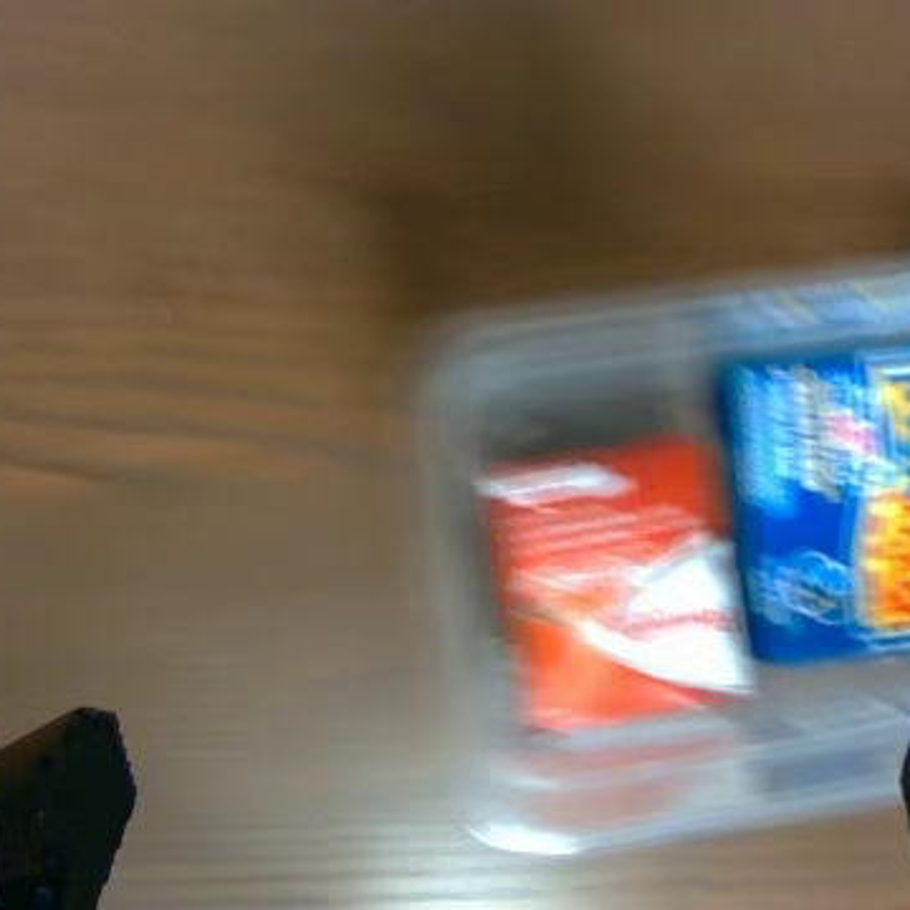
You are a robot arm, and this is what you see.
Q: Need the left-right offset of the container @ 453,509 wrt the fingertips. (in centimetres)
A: Left by 1.6 centimetres.
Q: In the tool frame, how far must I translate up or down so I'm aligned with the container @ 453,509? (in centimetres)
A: Down by 7.5 centimetres.
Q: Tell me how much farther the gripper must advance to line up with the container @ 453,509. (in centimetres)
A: 18.7 centimetres.
